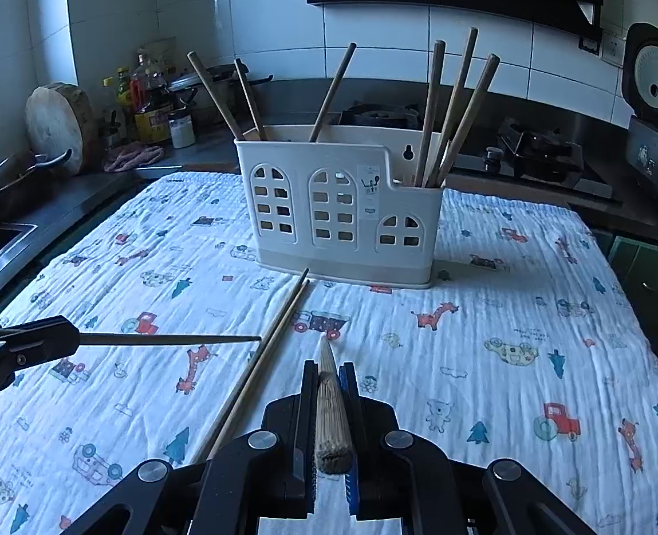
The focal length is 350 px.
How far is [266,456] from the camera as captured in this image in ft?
0.227

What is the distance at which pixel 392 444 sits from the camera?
7.2 centimetres

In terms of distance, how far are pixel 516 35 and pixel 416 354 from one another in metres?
1.066

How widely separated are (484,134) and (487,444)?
0.926 meters

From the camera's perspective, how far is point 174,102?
3.043 feet

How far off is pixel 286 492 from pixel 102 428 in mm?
244

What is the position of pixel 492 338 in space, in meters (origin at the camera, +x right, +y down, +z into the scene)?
(0.145, 0.061, 0.283)

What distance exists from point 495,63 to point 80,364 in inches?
16.50

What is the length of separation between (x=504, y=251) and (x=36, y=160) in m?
1.113

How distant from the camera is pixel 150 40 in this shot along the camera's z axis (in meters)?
1.002

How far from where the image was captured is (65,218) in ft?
2.004

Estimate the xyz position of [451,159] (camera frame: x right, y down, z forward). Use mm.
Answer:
(97, -86, 259)

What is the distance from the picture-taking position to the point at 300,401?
9.3 centimetres

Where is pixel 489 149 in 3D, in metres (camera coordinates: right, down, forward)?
(0.355, -0.265, 0.696)

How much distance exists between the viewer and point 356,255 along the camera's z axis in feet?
1.119

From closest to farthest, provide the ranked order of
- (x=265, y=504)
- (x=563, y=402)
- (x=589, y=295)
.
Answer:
(x=265, y=504) → (x=563, y=402) → (x=589, y=295)

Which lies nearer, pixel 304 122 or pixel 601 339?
pixel 601 339

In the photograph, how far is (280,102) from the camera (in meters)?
1.105

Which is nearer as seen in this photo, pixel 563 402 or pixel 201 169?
pixel 563 402

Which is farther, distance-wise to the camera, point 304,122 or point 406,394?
point 304,122

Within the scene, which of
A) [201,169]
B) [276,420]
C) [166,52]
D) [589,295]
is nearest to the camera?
[276,420]

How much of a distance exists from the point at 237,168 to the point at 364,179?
45.1cm

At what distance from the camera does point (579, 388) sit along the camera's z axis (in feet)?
0.755
